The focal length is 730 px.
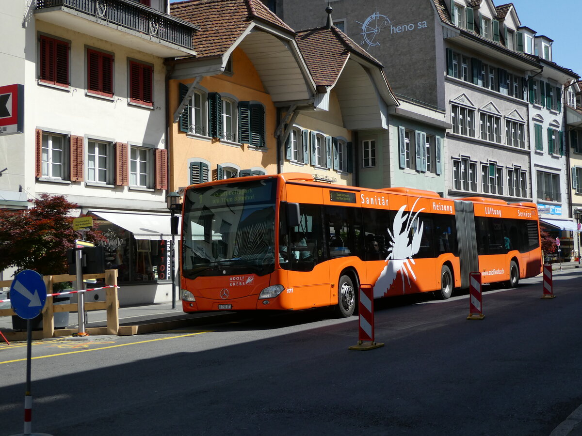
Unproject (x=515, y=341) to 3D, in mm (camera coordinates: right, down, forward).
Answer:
(3589, 1983, 11727)

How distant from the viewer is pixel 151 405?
743 centimetres

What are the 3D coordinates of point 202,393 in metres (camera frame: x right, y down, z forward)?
(-0.96, 1.92, 8.03)

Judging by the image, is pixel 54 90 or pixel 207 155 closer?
pixel 54 90

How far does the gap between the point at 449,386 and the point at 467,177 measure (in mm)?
38168

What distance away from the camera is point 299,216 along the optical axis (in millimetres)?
15242

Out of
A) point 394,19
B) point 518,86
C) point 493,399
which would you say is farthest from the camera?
point 518,86

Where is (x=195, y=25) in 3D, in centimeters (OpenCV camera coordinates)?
(-329, -662, 2517)

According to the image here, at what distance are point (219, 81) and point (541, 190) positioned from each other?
1350 inches

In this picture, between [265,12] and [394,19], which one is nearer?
[265,12]

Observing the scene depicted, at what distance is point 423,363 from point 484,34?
4262 centimetres

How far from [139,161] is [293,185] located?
10.7m

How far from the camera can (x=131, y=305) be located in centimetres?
2433

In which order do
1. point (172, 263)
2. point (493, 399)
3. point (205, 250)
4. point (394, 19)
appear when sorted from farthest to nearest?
point (394, 19) → point (172, 263) → point (205, 250) → point (493, 399)

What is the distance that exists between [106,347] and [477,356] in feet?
20.7

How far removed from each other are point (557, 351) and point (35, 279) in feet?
24.5

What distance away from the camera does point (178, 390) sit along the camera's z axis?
323 inches

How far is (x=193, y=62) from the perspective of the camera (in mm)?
25203

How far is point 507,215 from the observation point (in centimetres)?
2708

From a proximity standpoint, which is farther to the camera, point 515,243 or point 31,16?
point 515,243

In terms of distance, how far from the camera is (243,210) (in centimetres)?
1505

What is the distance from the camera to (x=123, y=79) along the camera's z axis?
78.4 ft

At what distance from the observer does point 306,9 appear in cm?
4575
